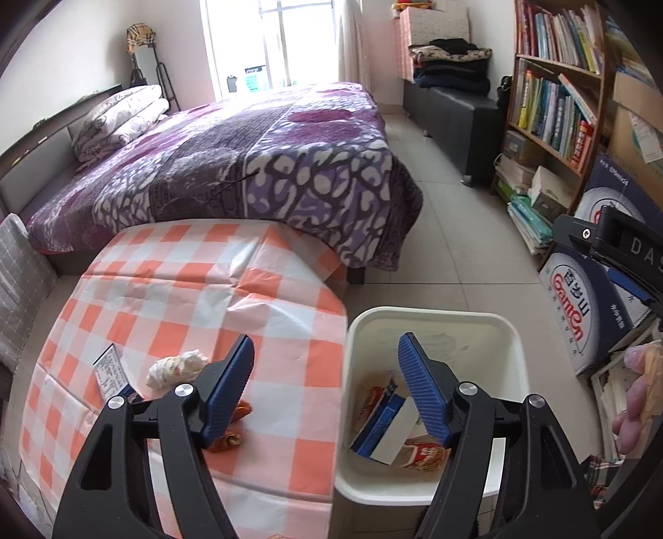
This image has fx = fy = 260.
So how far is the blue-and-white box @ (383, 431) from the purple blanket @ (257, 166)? ~21.1in
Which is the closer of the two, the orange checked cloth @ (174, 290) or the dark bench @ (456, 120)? Looks like the orange checked cloth.
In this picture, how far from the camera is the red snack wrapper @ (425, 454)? That's 12.9in.
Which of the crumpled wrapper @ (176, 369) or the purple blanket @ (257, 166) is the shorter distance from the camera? Going with the crumpled wrapper.
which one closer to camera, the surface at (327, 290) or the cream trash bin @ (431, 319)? Should be the cream trash bin @ (431, 319).
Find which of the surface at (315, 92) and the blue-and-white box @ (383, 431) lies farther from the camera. The farther one is the surface at (315, 92).
